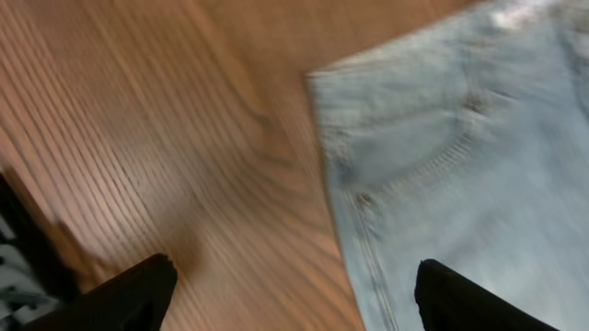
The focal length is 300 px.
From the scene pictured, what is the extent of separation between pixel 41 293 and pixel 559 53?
0.427m

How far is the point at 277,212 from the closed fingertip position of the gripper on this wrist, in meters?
0.144

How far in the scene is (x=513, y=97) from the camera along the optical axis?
0.758 feet

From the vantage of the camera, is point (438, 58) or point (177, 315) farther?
point (177, 315)

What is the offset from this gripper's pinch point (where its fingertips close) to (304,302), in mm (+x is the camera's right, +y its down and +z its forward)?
(8, 80, 154)

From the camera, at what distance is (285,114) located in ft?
0.748

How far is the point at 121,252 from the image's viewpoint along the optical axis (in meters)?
0.239

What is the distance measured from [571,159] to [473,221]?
3.64 inches

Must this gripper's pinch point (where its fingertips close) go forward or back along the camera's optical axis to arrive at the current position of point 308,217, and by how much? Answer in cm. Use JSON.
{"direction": "forward", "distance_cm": 14.4}

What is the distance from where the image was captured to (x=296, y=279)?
0.809ft

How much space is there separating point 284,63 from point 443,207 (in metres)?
0.169

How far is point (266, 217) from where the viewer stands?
239 millimetres

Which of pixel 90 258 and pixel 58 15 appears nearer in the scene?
pixel 58 15

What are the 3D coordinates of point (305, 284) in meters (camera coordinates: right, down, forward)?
(0.008, 0.098, 0.247)

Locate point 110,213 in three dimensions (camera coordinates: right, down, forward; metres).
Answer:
(-0.146, 0.037, 0.235)

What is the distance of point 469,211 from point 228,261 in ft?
0.658

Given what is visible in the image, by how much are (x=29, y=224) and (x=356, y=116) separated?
270 millimetres

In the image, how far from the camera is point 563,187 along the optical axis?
0.242 metres

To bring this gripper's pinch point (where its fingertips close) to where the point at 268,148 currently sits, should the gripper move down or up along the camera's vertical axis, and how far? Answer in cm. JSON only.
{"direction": "up", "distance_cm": 4.8}

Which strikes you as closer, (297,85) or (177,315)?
(297,85)

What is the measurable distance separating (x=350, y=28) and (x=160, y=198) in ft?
0.639

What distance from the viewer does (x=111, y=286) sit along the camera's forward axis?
2.78 inches

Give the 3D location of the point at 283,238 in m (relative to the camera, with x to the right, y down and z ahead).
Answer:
(-0.009, 0.058, 0.241)

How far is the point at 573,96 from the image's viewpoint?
232 millimetres

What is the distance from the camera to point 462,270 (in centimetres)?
24.9
